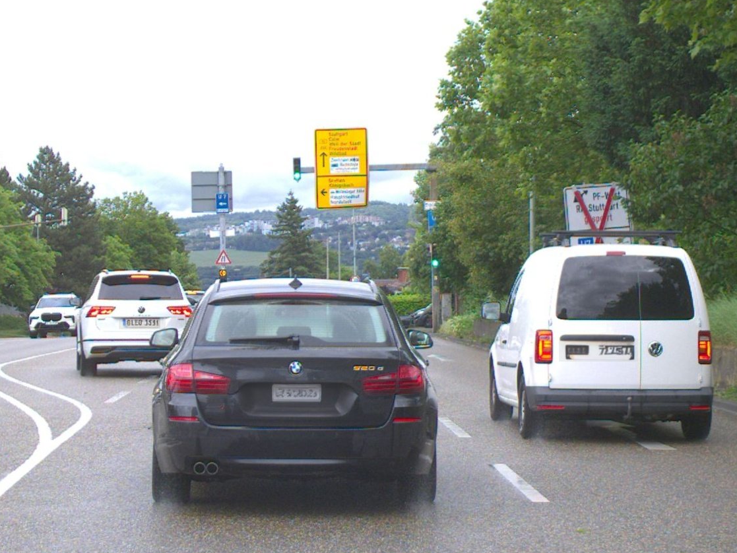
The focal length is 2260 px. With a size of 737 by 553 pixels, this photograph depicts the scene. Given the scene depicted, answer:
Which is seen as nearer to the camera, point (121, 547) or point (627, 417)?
point (121, 547)

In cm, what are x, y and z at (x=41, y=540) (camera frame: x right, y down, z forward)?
(-187, 150, 1288)

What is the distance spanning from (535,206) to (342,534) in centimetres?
4536

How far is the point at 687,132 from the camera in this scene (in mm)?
32505

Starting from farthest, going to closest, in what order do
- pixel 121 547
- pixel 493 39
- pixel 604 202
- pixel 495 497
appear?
1. pixel 493 39
2. pixel 604 202
3. pixel 495 497
4. pixel 121 547

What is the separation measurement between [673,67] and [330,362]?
880 inches

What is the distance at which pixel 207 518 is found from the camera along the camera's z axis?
1382 centimetres

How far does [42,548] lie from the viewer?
12520mm

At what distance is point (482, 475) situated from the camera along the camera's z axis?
17151 mm

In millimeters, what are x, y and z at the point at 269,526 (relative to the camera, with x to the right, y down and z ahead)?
(-598, 1501, 13654)

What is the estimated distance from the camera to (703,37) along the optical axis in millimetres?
34345

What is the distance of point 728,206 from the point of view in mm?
31168

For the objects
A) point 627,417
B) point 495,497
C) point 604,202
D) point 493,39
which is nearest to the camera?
point 495,497

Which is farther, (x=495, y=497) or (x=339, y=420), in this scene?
(x=495, y=497)

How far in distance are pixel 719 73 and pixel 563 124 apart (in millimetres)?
12714

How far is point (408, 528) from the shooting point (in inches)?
531

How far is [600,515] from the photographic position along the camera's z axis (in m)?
14.4

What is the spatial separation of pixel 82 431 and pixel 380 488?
766cm

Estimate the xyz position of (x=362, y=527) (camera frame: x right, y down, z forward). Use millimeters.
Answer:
(-35, 1501, 13607)

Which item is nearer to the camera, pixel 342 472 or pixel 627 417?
pixel 342 472

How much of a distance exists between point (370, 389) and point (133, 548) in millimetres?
1863

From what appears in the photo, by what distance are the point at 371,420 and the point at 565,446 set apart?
6711 mm

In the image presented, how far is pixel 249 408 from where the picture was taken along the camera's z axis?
13329 millimetres
